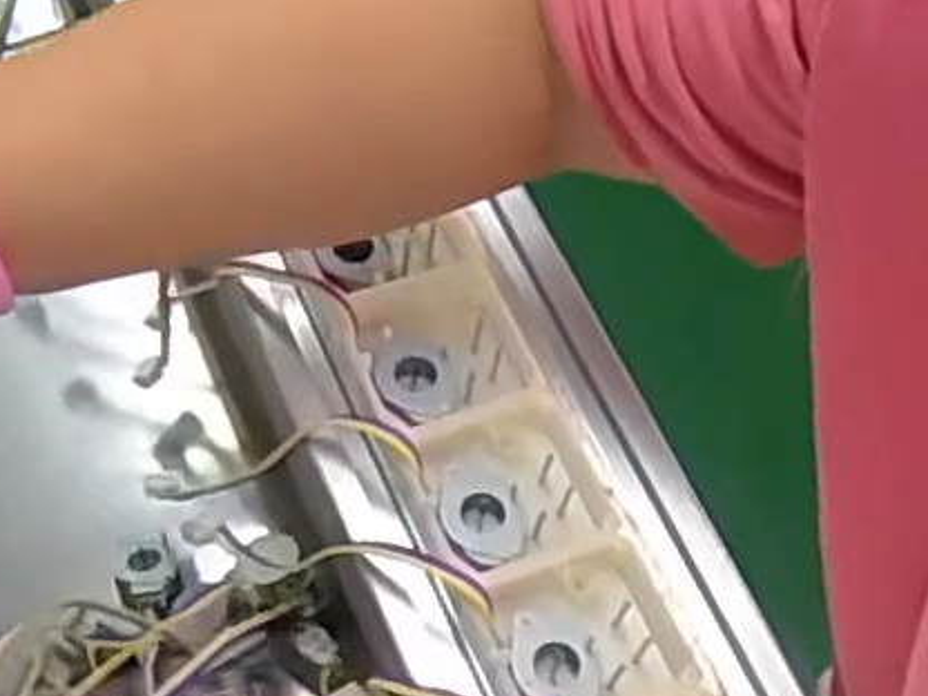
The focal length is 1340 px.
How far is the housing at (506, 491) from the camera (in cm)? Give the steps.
Edges: (430, 518), (589, 456)
Real span ≈ 5.1 cm
Span in pixels = √((589 − 430)² + (518 − 456)²) = 171 px
Depth = focal length × real span ÷ span in pixels = 1340 × 5.1 ÷ 171 = 40.0 cm
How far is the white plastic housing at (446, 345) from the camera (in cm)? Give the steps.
Edges: (368, 382), (517, 327)
Real span ≈ 4.9 cm
Span in pixels = √((517 − 368)² + (382 − 327)²) = 159 px
Depth = focal length × real span ÷ span in pixels = 1340 × 4.9 ÷ 159 = 41.3 cm
